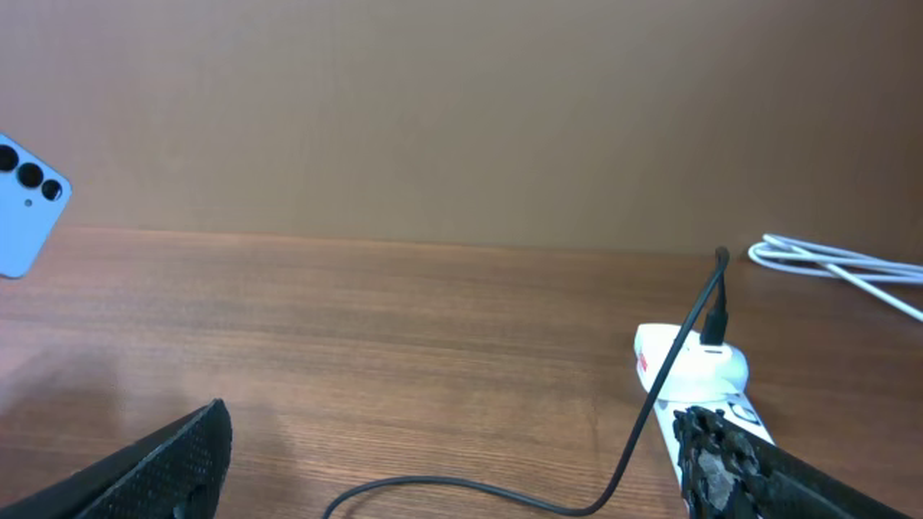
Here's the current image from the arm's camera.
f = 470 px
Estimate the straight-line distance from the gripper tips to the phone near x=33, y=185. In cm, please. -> Roughly 30.9 cm
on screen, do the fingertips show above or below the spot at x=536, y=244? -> Below
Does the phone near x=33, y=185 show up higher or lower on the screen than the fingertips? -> Higher
